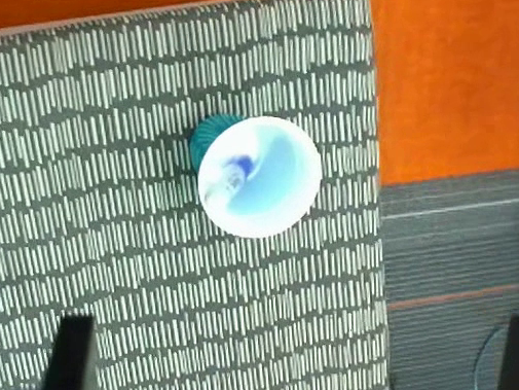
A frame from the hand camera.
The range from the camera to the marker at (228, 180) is 623 millimetres.
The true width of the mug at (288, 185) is 96 millimetres.
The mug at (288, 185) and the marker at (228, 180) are 50 millimetres apart.
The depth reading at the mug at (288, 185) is 603 millimetres.
